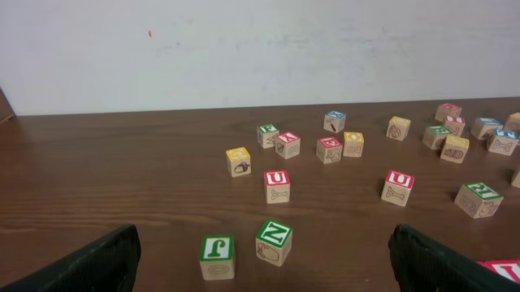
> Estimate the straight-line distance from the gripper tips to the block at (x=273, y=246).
Roughly 170 mm
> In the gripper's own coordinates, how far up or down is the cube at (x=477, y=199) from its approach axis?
118 mm down
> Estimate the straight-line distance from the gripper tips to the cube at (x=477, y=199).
Roughly 329 mm
